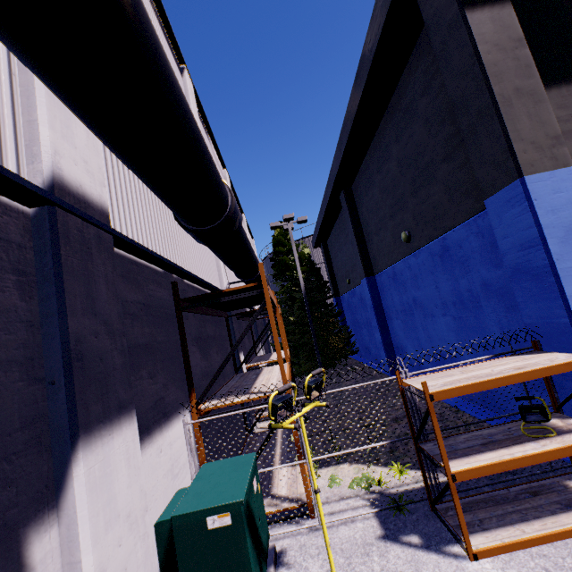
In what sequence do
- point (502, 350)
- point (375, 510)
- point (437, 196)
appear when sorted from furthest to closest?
point (437, 196) → point (502, 350) → point (375, 510)

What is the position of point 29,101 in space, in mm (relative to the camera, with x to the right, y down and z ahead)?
(-2590, -1867, 2893)

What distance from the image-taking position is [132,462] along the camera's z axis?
3111 mm

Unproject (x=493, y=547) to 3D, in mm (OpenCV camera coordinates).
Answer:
(2699, 3396, 3715)

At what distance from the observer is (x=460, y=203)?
286 inches

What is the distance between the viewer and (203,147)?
3.71 metres

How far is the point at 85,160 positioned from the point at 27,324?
82.5 inches

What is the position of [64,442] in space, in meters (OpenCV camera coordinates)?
(-1.88, 1.33, 2.43)

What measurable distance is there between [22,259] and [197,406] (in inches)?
156

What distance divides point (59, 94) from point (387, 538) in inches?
262

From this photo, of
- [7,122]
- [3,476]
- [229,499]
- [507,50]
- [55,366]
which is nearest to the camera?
[3,476]

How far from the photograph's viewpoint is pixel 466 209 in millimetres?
7086

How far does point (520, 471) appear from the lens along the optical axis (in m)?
5.21

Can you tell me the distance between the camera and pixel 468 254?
7.37m

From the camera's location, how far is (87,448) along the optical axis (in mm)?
2529

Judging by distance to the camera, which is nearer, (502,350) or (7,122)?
(7,122)

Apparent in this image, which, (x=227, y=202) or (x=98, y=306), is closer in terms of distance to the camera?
(x=98, y=306)

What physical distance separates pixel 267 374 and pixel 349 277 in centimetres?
1353

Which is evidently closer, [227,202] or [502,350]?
[227,202]

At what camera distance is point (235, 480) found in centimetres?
386

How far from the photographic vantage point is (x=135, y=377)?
388 cm

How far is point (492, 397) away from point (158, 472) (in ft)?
26.8

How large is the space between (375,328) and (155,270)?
12.2 meters
